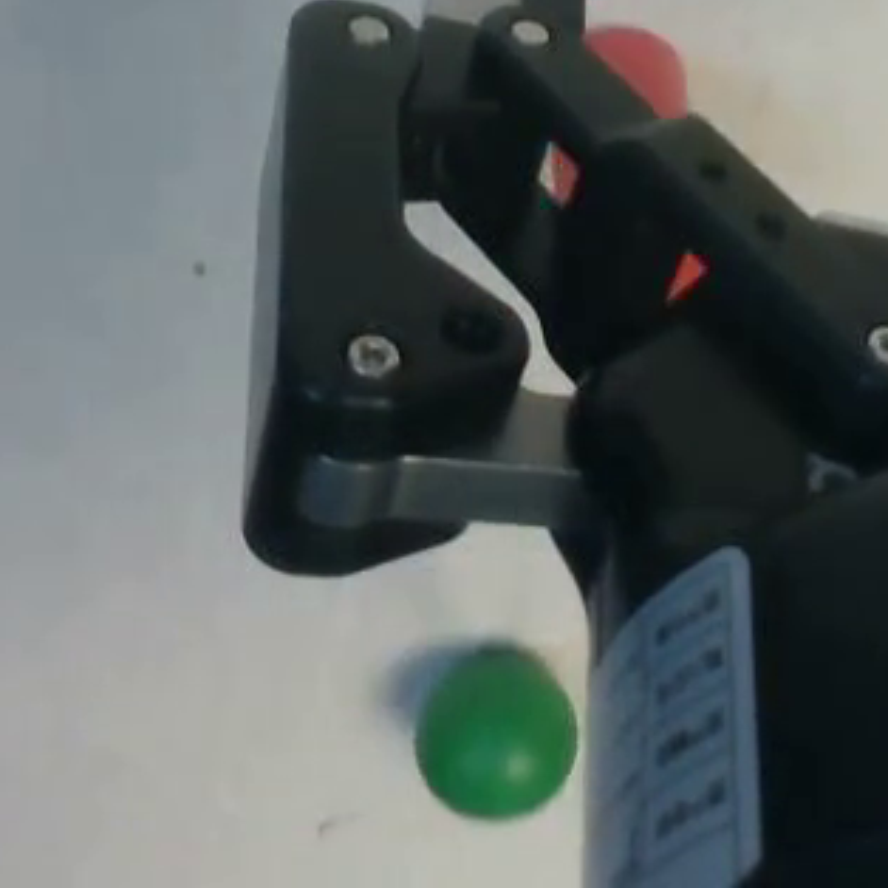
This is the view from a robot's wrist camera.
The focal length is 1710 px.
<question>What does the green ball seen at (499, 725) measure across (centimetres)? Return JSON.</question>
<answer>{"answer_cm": 4.3}</answer>
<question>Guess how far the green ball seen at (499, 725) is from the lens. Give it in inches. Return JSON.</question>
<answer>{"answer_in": 17.9}</answer>
